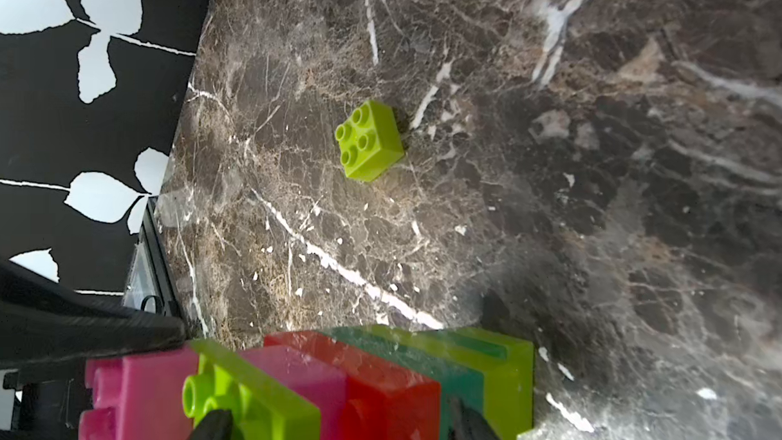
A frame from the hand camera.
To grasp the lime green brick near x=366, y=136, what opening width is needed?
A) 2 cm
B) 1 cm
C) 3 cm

C

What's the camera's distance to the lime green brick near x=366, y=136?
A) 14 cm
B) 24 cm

B

